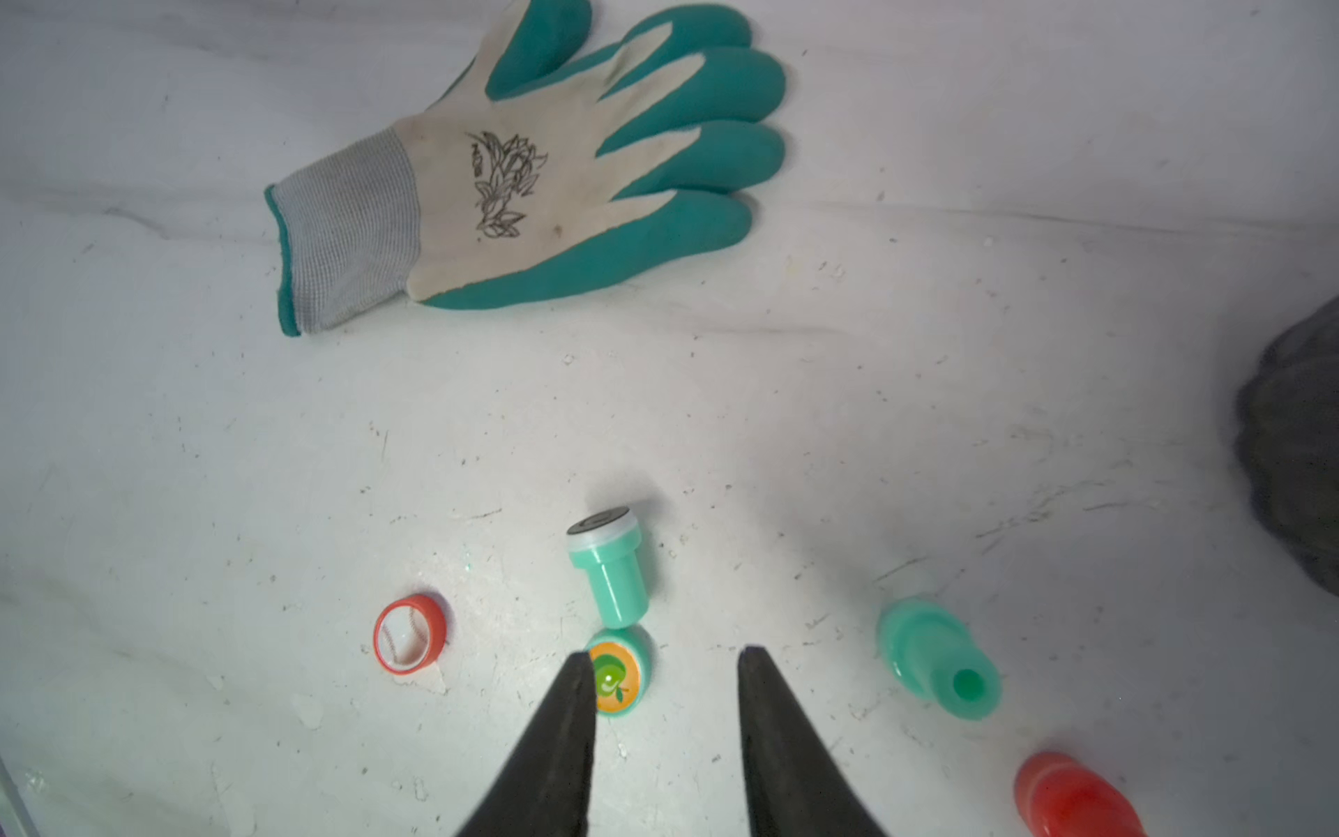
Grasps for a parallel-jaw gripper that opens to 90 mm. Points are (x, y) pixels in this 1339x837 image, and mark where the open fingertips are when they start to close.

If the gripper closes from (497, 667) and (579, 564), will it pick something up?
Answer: No

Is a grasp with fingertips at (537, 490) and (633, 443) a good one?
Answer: No

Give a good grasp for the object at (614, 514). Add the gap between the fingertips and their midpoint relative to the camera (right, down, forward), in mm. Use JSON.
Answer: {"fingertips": [[564, 585], [679, 536]], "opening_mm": 47, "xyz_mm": [-15, 53, 173]}

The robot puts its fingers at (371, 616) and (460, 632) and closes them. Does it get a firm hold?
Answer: Yes

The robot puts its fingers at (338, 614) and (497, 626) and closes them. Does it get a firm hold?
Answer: Yes

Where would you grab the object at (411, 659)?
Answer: [[398, 570], [431, 697]]

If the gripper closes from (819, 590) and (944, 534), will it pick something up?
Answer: No

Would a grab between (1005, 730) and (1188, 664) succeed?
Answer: No

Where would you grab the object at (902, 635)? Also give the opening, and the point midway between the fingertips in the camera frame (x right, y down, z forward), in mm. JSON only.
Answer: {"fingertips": [[873, 705], [966, 580]], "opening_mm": 48, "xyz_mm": [84, 71, 151]}

